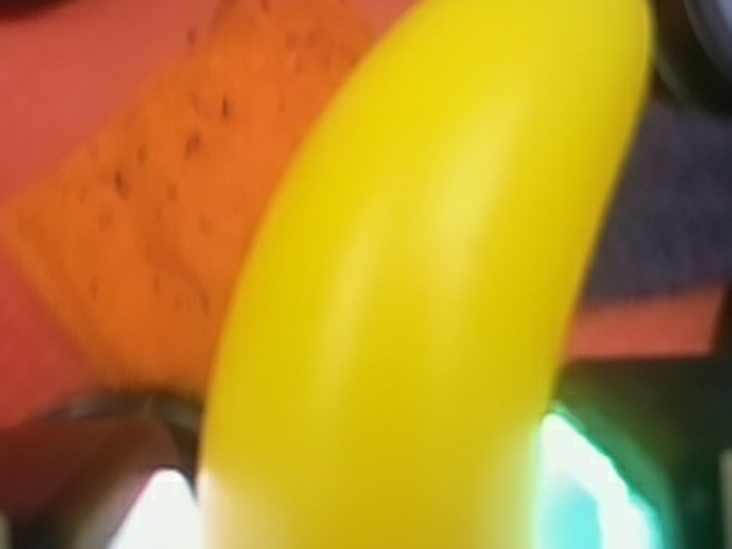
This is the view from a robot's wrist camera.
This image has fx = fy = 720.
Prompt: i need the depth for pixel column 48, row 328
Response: 18.3 cm

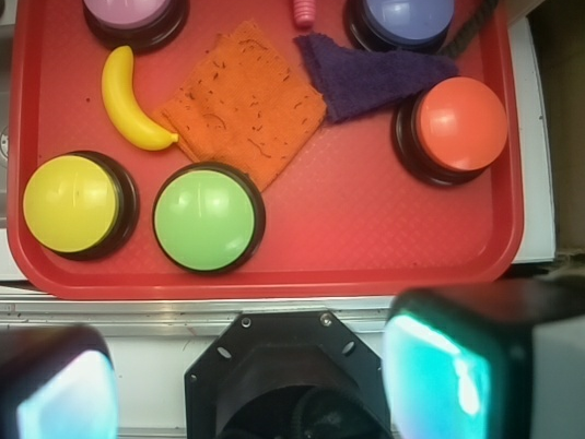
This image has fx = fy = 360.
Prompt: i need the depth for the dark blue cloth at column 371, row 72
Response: 28.0 cm

